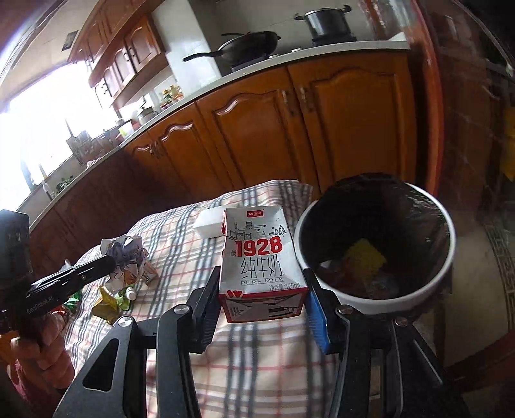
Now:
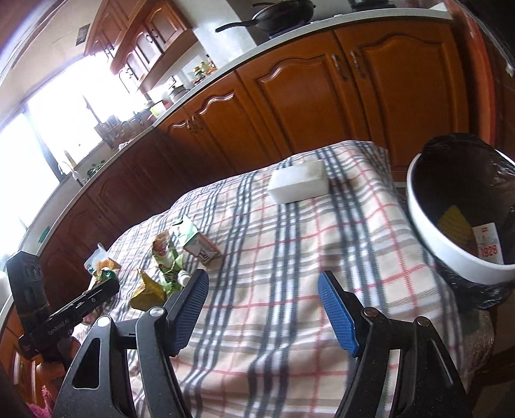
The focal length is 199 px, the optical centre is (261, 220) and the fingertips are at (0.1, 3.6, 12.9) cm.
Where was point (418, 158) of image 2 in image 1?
[319, 199]
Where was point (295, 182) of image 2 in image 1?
[212, 223]
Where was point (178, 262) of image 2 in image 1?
[128, 280]
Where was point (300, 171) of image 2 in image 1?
[218, 213]
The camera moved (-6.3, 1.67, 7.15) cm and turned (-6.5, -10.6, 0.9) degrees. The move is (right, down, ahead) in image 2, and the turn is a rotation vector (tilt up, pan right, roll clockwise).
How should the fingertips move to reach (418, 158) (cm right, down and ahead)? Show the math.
In image 1: (319, 199)
Lens distortion: too large to triangulate
Estimated depth ≈ 17.3 cm
Right of the camera ≈ 18.7 cm
Down from the camera ≈ -7.4 cm
From the fingertips = (right, down, depth) - fingertips = (18.7, -7.4, 17.3) - (0.1, 3.6, 12.9) = (18.6, -11.0, 4.4) cm
Is that point where the fingertips would close? no
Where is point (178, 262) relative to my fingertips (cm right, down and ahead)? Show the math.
In image 1: (128, 280)
Lens distortion: too large to triangulate
Estimated depth ≈ 25.8 cm
Right of the camera ≈ -11.6 cm
Down from the camera ≈ 5.8 cm
From the fingertips = (right, down, depth) - fingertips = (-11.6, 5.8, 25.8) - (0.1, 3.6, 12.9) = (-11.7, 2.2, 12.9) cm
Is that point where the fingertips would close? no
